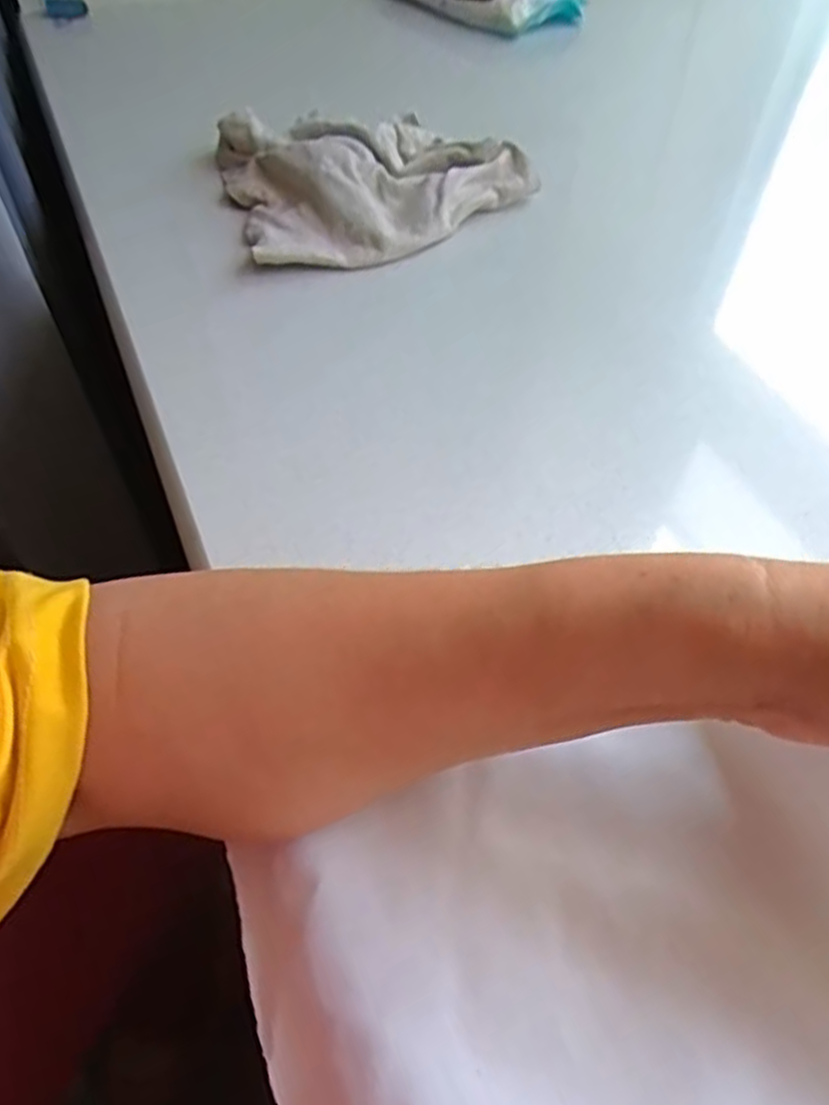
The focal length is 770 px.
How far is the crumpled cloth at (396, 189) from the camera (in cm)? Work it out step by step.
Opposite edges: (221, 183), (537, 189)
Real size ≈ 20.0 cm
Size in the image = √((537 − 221)² + (189 − 183)²) = 316 px
Distance from the camera = focal length × real size ÷ size in the image = 770 × 20.0 ÷ 316 = 48.7 cm
